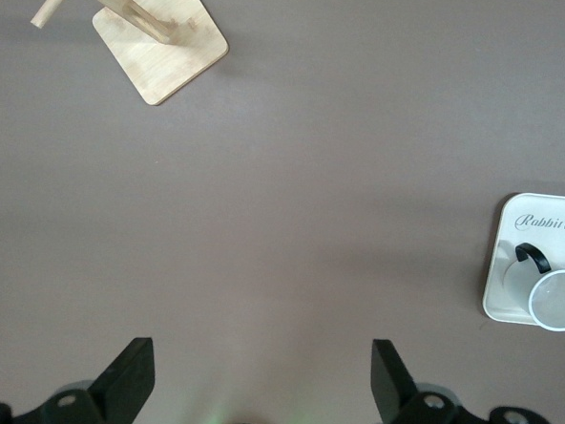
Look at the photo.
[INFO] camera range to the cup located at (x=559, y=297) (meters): 0.579
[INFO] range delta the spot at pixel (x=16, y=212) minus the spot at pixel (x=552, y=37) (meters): 0.113
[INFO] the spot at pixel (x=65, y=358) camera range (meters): 0.704
